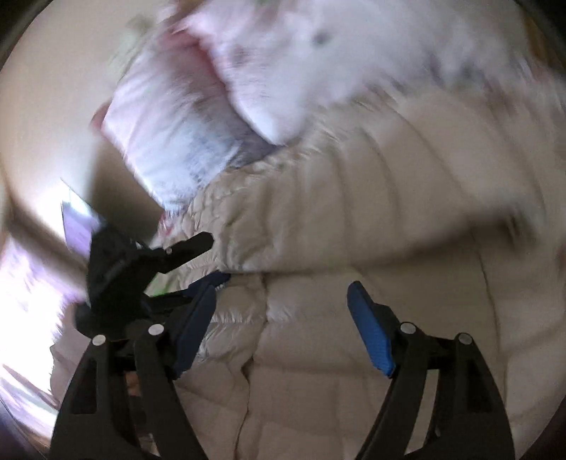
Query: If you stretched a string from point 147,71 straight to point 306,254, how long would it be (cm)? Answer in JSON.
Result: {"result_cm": 48}
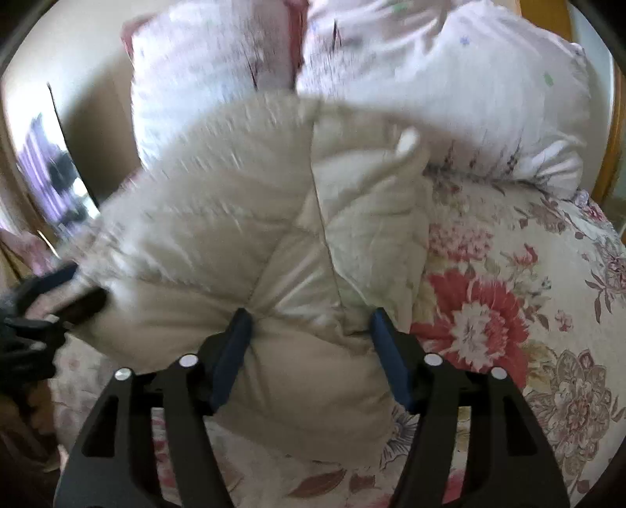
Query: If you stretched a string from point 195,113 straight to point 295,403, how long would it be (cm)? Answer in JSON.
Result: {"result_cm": 44}
